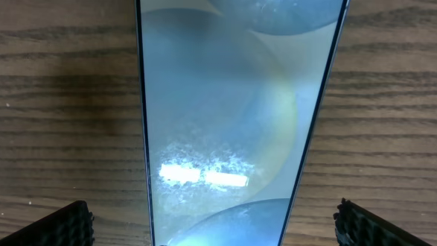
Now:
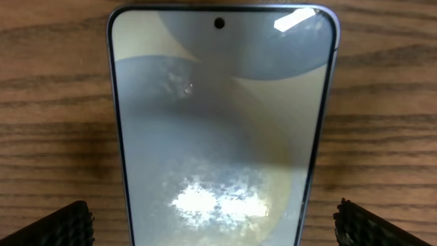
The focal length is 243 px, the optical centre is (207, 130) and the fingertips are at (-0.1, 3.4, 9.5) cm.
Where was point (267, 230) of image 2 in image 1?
[271, 176]
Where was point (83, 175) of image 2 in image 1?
[100, 128]
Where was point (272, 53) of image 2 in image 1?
[290, 9]
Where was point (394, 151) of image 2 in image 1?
[383, 105]
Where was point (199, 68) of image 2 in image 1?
[222, 21]
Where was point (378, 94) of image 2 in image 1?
[376, 52]
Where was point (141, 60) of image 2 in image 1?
[167, 13]
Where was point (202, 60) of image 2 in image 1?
[225, 14]
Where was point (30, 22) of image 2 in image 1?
out of view
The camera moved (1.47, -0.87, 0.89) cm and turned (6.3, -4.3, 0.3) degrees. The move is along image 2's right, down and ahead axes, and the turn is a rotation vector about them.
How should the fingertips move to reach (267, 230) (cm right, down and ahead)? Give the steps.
In image 1: (271, 176)
Lens distortion: small
Corrected for the turn = (271, 176) rotated by (-6.3, 4.3, -0.3) degrees = (293, 205)
Parallax in x = 293 - 267 = 26 px
Pixels from centre = 293 - 207 = 86 px
Depth = (focal length * move right - pixels from centre * move ahead) / parallax = (243 * 1.47 - 86 * 0.89) / 26 = (357.21 - 76.54) / 26 = 280.67 / 26 = 10.8 cm
Right of the camera = (x - centre x) * depth / focal length = (267 - 207) * 10.8 / 243 = 2.7 cm
Down from the camera = (y - centre y) * depth / focal length = (230 - 130) * 10.8 / 243 = 4.4 cm
Offset = (right, down, depth) - fingertips = (2.7, 4.4, 10.8) - (-0.1, 3.4, 9.5) = (2.8, 1.0, 1.3) cm
Between the fingers? maybe
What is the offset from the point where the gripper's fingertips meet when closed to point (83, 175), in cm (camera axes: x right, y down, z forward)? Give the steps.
In image 1: (100, 128)
Lens distortion: small
Corrected for the turn = (100, 128) rotated by (-6.3, 4.3, -0.3) degrees = (121, 155)
Parallax in x = 121 - 83 = 38 px
Pixels from centre = 121 - 207 = -86 px
Depth = (focal length * move right - pixels from centre * move ahead) / parallax = (243 * 1.47 - (-86) * 0.89) / 38 = (357.21 - (-76.54)) / 38 = 433.75 / 38 = 11.4 cm
Right of the camera = (x - centre x) * depth / focal length = (83 - 207) * 11.4 / 243 = -5.8 cm
Down from the camera = (y - centre y) * depth / focal length = (175 - 130) * 11.4 / 243 = 2.1 cm
Offset = (right, down, depth) - fingertips = (-5.8, 2.1, 11.4) - (-0.1, 3.4, 9.5) = (-5.7, -1.3, 1.9) cm
Between the fingers? no
